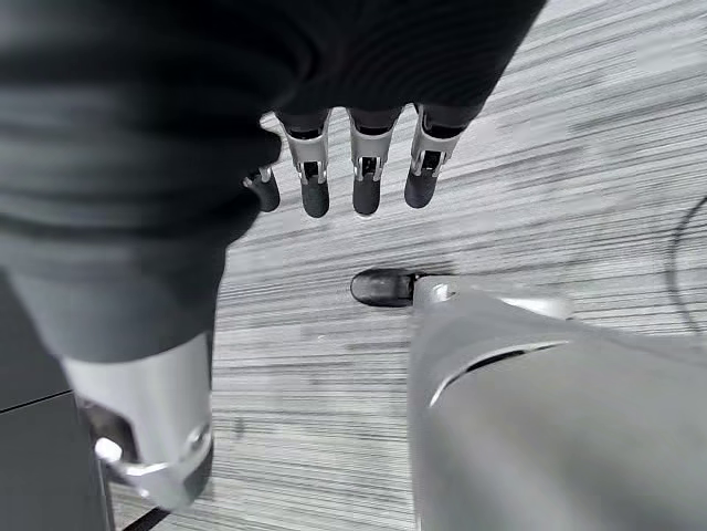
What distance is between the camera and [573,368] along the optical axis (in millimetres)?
155

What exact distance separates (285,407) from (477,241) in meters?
0.528

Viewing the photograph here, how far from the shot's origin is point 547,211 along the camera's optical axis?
54.1 centimetres

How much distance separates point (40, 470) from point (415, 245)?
71.9 cm

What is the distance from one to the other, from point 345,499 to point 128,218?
2.671ft

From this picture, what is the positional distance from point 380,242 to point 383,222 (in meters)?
0.037

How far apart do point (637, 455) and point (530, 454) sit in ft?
0.101

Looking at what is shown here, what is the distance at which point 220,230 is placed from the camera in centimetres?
7.1

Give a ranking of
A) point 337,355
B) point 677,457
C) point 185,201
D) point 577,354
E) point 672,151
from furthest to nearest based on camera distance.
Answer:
point 337,355 → point 672,151 → point 577,354 → point 677,457 → point 185,201

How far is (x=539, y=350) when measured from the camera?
177 millimetres

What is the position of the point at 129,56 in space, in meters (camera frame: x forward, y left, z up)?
(0.046, 0.028, 0.030)

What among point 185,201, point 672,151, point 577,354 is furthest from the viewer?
point 672,151

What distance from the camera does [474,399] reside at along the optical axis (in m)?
0.158

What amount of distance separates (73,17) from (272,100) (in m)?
0.034

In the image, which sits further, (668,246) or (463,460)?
(668,246)

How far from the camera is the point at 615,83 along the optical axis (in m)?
0.499

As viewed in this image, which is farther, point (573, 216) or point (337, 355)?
point (337, 355)

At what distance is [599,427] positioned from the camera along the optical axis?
12.2 cm

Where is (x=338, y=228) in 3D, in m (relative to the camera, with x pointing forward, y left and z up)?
(0.683, 0.001, 0.105)

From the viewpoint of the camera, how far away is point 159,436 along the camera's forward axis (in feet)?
0.232

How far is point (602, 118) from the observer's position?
0.508m

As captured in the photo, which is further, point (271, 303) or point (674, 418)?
point (271, 303)

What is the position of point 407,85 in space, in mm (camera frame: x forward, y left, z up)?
(82, -16, 46)
